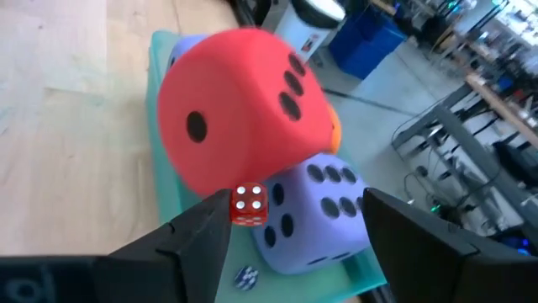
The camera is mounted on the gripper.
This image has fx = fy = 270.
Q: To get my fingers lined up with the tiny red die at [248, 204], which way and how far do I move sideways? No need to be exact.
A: 0.02 m to the left
